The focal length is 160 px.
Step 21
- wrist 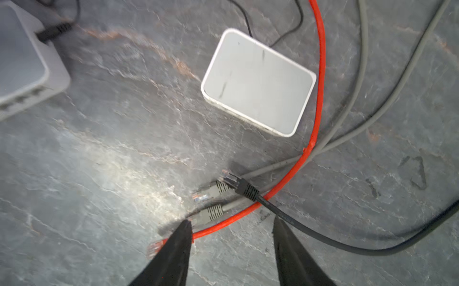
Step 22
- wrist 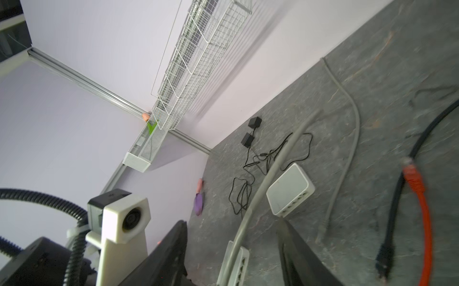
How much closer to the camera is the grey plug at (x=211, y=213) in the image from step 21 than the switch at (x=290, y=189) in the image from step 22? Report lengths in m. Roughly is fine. 0.17 m.
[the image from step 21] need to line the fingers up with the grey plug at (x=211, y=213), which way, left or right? Left.
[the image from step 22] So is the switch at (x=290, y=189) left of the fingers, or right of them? Right.
